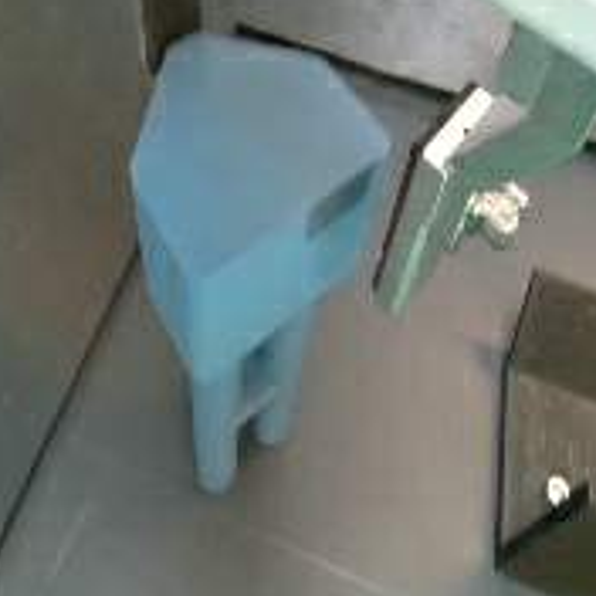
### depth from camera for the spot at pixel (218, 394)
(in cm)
The spot at pixel (218, 394) sits about 18.3 cm away.

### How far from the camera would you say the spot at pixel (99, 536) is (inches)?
I'd estimate 9.2 in.

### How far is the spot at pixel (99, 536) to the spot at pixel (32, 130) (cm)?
I'd say 14.9 cm.

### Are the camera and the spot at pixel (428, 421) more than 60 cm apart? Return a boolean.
False

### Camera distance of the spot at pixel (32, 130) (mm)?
I'd say 245 mm.

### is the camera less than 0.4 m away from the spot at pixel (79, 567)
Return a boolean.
True

